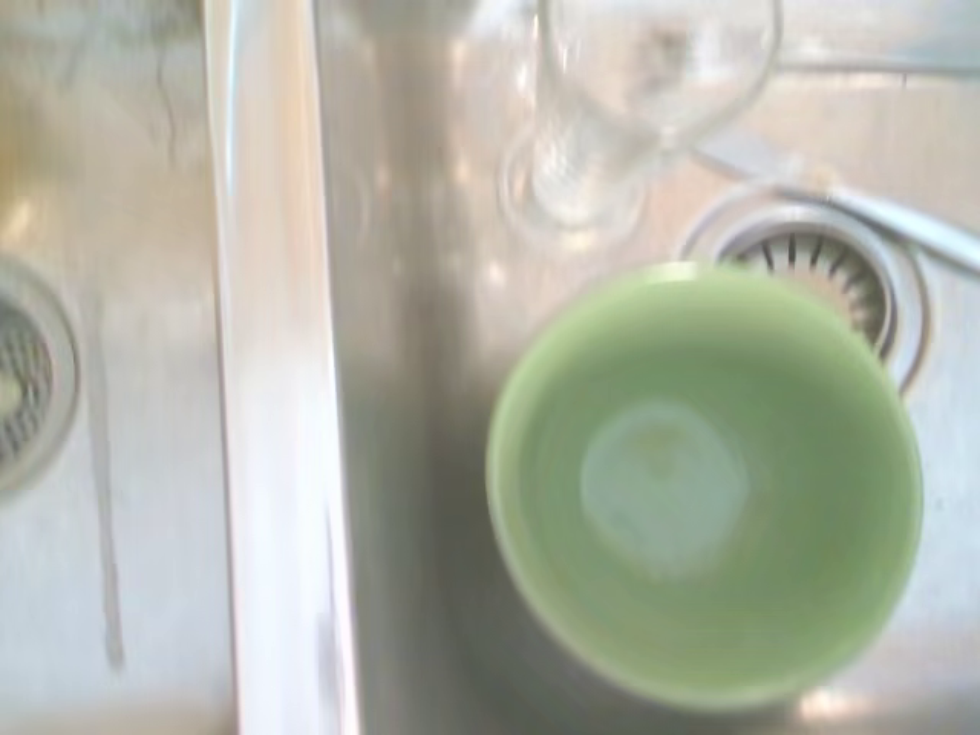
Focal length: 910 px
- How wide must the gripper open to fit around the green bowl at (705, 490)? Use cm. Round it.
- about 16 cm
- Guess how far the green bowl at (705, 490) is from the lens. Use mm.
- about 407 mm
